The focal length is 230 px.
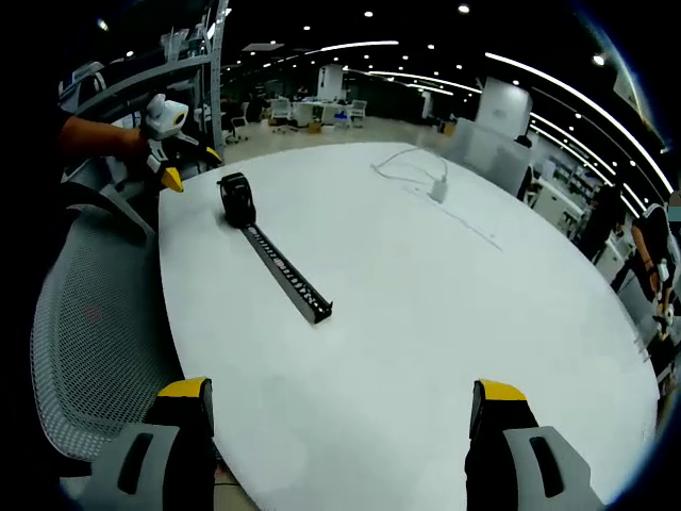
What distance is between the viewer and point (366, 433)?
0.552ft

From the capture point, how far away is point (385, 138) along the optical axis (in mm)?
3841

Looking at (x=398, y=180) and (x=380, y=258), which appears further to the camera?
(x=398, y=180)

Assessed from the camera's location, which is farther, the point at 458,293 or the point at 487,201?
the point at 487,201

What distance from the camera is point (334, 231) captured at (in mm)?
375

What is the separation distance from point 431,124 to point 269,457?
621.1 cm

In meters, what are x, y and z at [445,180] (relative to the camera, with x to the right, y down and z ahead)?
(0.248, -0.220, 0.475)

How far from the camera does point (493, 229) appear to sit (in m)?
0.473

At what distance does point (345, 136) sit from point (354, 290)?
4118 millimetres

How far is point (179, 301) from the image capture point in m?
0.241

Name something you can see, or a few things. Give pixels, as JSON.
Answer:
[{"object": "mesh chair", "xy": [90, 330]}]

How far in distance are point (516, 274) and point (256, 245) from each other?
0.486 meters

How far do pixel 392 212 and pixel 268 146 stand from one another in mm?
3251

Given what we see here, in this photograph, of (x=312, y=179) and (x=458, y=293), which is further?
(x=312, y=179)

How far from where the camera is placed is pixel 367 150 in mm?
794

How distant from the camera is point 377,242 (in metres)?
0.367

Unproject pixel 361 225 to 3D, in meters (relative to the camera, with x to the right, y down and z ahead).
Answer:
(0.033, -0.083, 0.397)

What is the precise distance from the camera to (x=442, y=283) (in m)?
0.316
